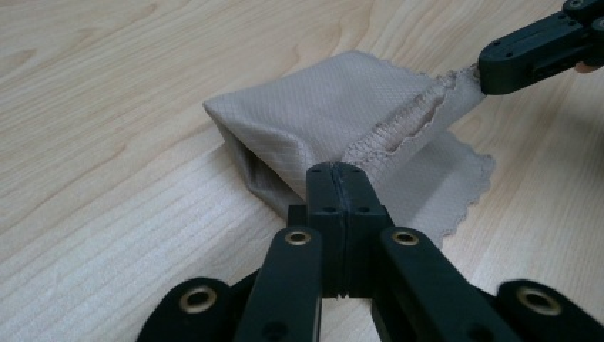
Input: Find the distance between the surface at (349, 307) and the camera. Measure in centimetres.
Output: That's 13.7 centimetres.
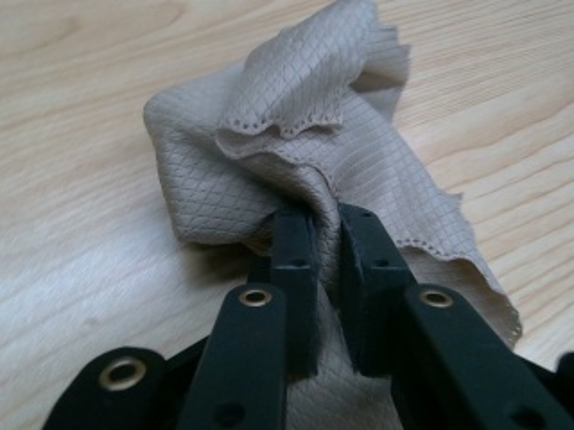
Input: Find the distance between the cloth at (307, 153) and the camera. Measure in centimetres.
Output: That's 9.3 centimetres.
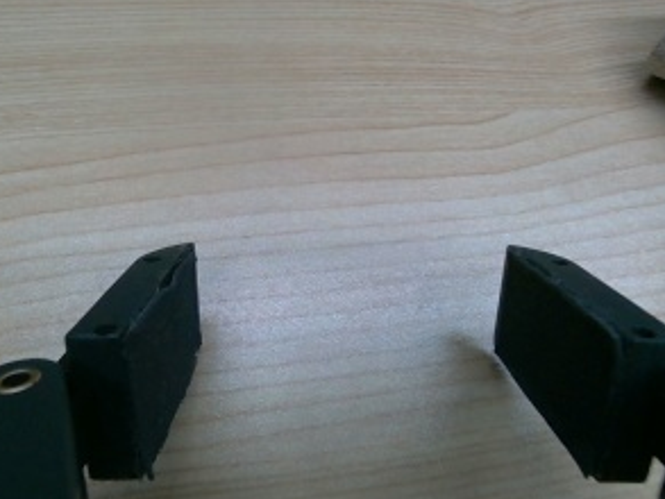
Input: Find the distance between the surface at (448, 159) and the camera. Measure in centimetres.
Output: That's 13.7 centimetres.
